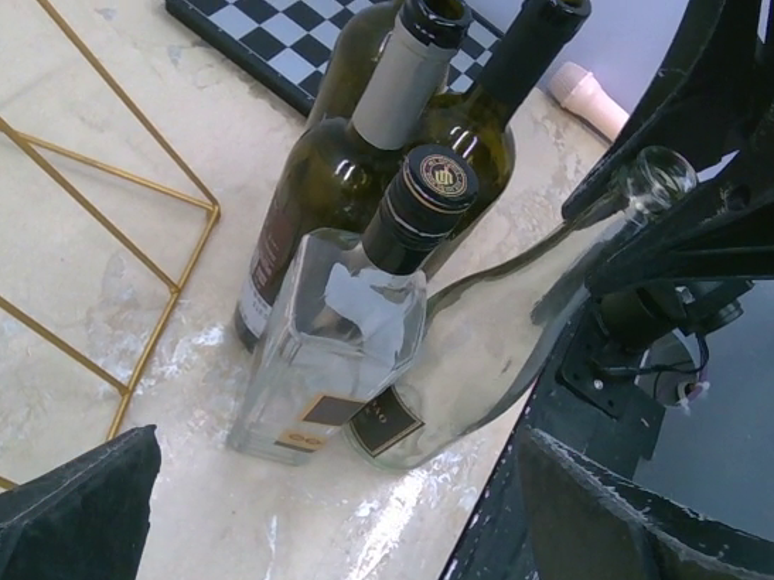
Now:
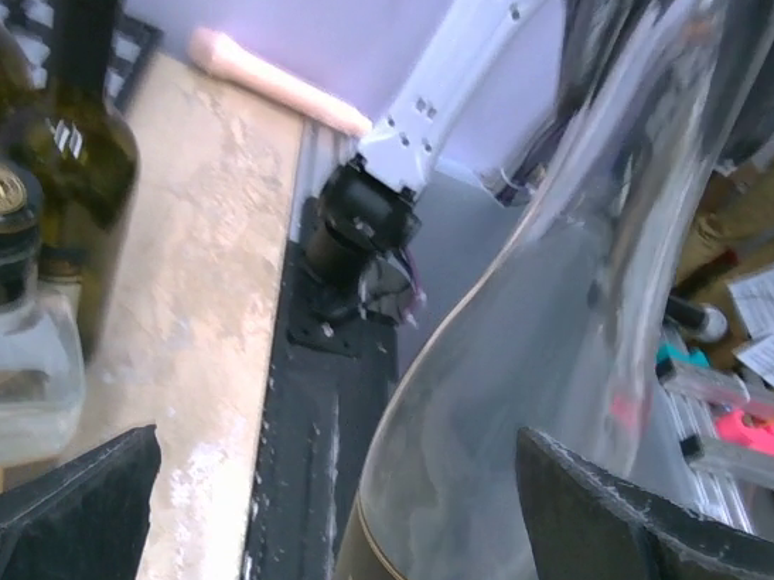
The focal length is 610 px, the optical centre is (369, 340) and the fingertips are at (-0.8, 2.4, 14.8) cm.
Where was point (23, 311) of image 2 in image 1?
[409, 277]
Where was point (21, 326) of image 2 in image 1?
[401, 288]
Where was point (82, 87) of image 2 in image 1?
[499, 100]
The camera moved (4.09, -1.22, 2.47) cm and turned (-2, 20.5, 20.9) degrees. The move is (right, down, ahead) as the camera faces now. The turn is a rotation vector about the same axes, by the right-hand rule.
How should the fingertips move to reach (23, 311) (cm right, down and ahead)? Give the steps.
Match in image 1: (409, 277)
Lens distortion: small
Without the rotation = (409, 277) rotated by (2, -20.5, -20.9) degrees = (159, 283)
Shift in x = 159 - 23 = 136 px
Pixels from centre = 159 - 369 = -210 px
Depth = (focal length × move right - pixels from centre × move ahead) / shift = (610 × 4.09 - (-210) × 2.47) / 136 = (2494.9 - (-518.7)) / 136 = 3013.6 / 136 = 22.2 cm
Right of the camera ≈ -12.8 cm
Down from the camera ≈ -1.1 cm
Offset = (right, down, depth) - fingertips = (-12.8, -1.1, 22.2) - (-0.8, 2.4, 14.8) = (-12.0, -3.5, 7.4) cm
Between the fingers? no
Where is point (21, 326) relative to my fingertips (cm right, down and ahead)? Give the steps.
Match in image 1: (401, 288)
Lens distortion: small
Without the rotation = (401, 288) rotated by (2, -20.5, -20.9) degrees = (155, 296)
Shift in x = 155 - 21 = 134 px
Pixels from centre = 155 - 369 = -214 px
Depth = (focal length × move right - pixels from centre × move ahead) / shift = (610 × 4.09 - (-214) × 2.47) / 134 = (2494.9 - (-528.58)) / 134 = 3023.48 / 134 = 22.6 cm
Right of the camera = (x - centre x) × depth / focal length = (21 - 369) × 22.6 / 610 = -12.9 cm
Down from the camera = (y - centre y) × depth / focal length = (326 - 340) × 22.6 / 610 = -0.5 cm
Offset = (right, down, depth) - fingertips = (-12.9, -0.5, 22.6) - (-0.8, 2.4, 14.8) = (-12.1, -2.9, 7.8) cm
Between the fingers? no
